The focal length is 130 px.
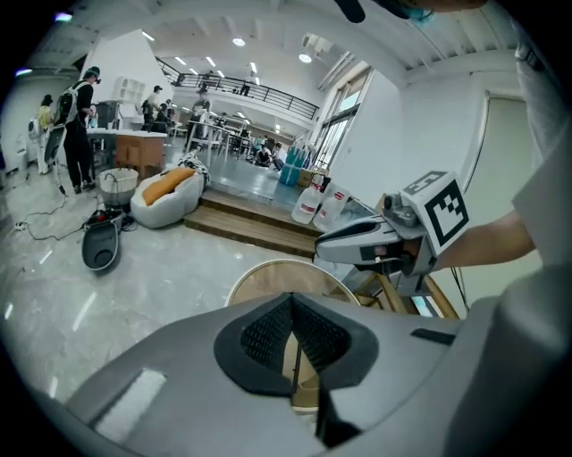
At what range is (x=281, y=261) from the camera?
64.7cm

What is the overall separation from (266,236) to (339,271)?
2.576ft

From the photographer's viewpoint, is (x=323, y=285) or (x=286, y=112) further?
(x=286, y=112)

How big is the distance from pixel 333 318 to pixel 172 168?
5.887ft

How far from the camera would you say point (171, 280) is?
2.280 feet

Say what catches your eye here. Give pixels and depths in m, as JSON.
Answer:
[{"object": "cushioned pet bed", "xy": [165, 192], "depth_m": 0.920}, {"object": "tub", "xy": [260, 278], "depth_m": 0.552}]

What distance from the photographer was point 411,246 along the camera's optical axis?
11.5 cm

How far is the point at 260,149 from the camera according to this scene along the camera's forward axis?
4.520 metres

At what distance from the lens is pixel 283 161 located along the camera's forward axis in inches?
165.50

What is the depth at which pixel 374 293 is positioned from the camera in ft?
3.368

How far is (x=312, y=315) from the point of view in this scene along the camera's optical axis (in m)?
0.081

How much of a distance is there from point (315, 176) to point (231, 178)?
1356 mm

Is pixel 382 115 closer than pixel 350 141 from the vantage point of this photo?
Yes

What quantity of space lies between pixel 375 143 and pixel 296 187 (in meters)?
1.895

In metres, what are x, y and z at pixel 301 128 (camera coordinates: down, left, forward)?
(-4.926, -0.691, 6.056)

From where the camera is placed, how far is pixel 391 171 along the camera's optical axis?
131.2 cm

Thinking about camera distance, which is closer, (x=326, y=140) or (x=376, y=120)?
(x=376, y=120)

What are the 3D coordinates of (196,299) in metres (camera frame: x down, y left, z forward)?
(0.475, 0.576, 0.686)
